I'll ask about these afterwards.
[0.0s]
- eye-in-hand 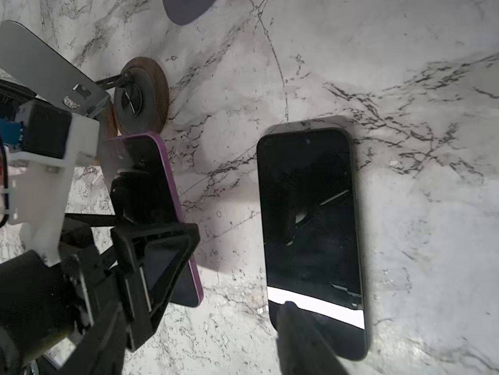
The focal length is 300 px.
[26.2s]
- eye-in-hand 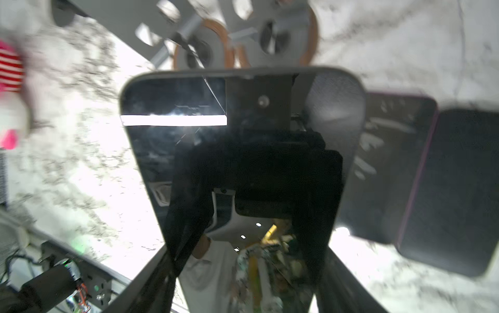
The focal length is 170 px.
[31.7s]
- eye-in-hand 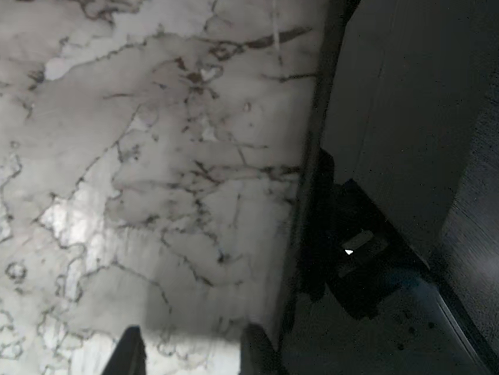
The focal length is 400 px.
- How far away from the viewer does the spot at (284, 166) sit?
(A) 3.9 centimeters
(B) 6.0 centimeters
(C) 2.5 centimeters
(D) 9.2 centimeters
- D
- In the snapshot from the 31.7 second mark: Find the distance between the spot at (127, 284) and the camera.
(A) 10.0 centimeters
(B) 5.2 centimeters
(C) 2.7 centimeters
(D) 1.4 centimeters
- A
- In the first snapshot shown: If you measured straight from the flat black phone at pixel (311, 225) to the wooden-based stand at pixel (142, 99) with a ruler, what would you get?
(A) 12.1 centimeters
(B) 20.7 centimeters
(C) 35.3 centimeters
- B
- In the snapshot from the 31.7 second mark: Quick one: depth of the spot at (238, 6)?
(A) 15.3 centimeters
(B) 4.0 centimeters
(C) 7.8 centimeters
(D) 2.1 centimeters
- C
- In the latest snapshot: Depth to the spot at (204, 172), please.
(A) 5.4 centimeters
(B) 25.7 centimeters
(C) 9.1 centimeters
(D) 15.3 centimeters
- C
